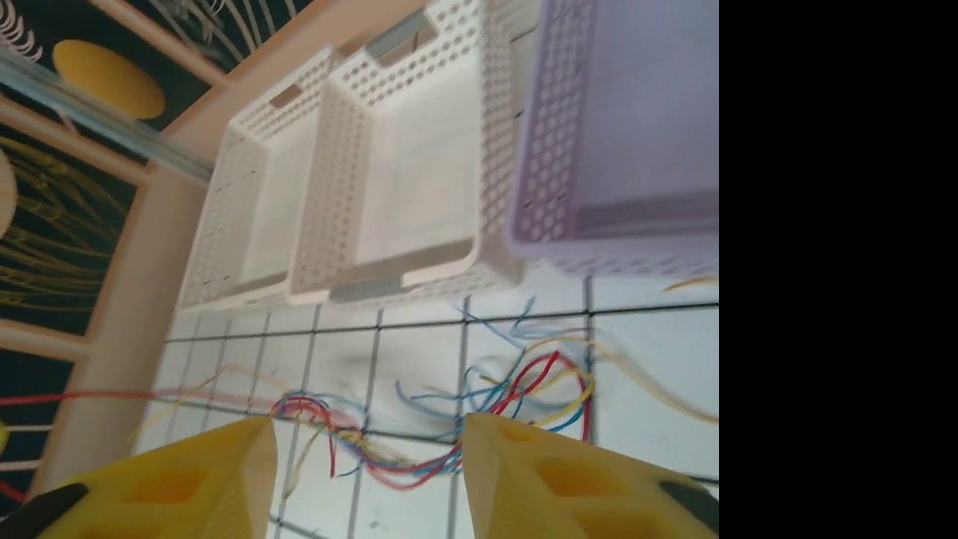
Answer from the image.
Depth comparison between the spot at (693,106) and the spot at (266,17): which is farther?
the spot at (266,17)

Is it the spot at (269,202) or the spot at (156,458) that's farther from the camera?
the spot at (269,202)

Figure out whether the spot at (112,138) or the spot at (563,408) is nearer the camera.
the spot at (563,408)

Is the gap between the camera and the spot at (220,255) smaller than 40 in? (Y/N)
Y

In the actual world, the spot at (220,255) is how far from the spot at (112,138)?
15.7 in

